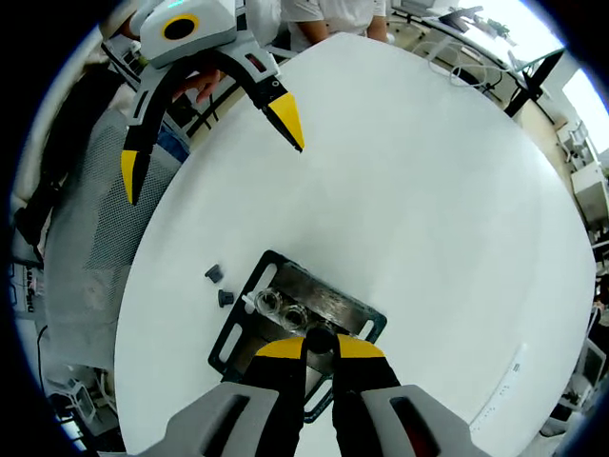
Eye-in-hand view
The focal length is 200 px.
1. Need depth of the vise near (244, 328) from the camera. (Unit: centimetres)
Looks like 17.8 cm.
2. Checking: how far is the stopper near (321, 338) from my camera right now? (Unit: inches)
Somewhere near 4.5 in.
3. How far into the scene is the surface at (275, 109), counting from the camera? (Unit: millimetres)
128 mm, roughly.
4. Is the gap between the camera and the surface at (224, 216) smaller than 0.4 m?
yes
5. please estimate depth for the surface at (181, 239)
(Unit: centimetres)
I'd estimate 20.4 cm.
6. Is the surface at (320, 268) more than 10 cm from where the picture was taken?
yes
